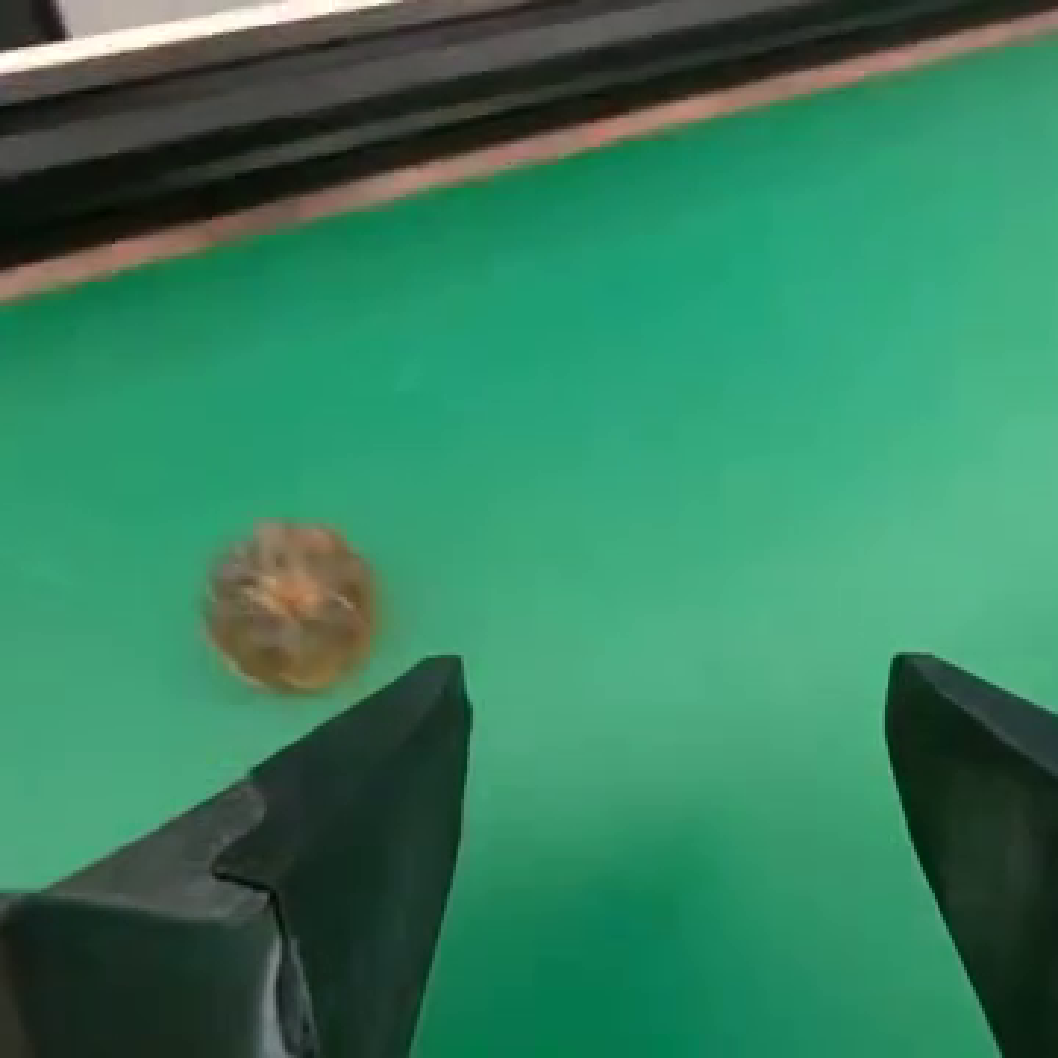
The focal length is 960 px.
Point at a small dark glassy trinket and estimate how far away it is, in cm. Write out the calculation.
Location: (292, 583)
Edge pixels: (206, 595), (375, 617)
Span in pixels = √((375 − 206)² + (617 − 595)²) = 170 px
Actual span ≈ 2.5 cm
Distance = focal length × actual span ÷ span in pixels = 960 × 2.5 ÷ 170 = 14.1 cm
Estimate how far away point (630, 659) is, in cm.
15.1
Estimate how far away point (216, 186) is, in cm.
17.0
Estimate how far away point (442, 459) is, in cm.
16.0
